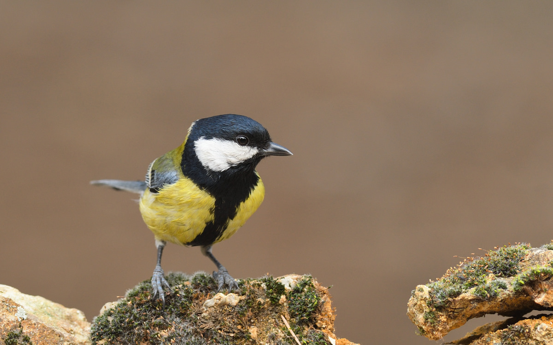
What depth does the camera see the bird at (cm)? Digits only.
=> 20.7
How much distance separates the camera from the moss-covered stone at <478, 275> (cm)? Digits only.
=> 16.9
Could you tell me how far apart the bird at <202, 188> and the moss-covered stone at <478, 275> really are (cm)? Digits only.
=> 9.8
